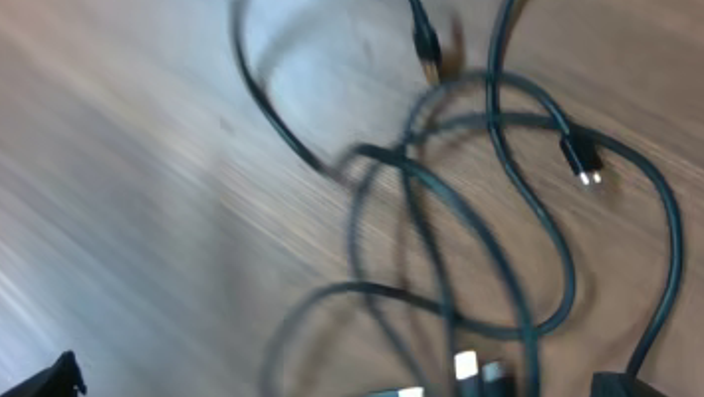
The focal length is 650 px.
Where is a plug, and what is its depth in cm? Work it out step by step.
Pixel: (582, 157)
Edge pixels: (572, 134), (597, 183)
Size in pixels = √((597 - 572)² + (183 - 134)²) = 55 px
Real size ≈ 2.8 cm
Distance = focal length × real size / size in pixels = 650 × 2.8 / 55 = 33.1 cm
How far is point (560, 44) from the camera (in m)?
0.340
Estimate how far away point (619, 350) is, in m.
0.313
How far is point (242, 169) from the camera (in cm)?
39.3
